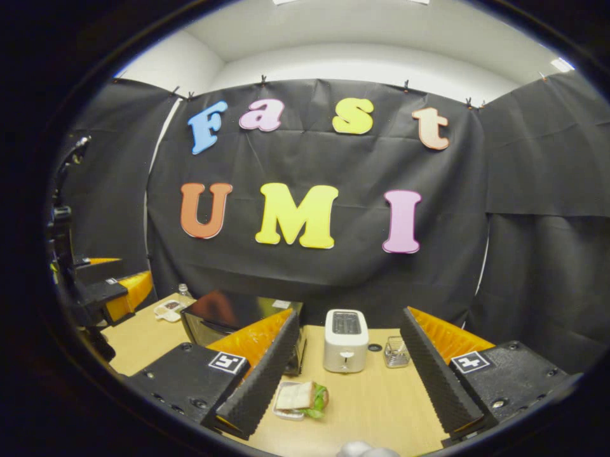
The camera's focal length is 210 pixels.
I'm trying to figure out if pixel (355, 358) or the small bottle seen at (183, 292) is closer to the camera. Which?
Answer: Pixel (355, 358)
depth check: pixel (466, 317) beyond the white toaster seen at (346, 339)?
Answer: Yes
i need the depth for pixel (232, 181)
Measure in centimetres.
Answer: 90.1 cm
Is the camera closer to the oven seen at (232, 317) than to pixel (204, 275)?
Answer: Yes
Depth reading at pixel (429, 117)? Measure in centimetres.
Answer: 75.6 cm
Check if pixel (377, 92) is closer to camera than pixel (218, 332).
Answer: No
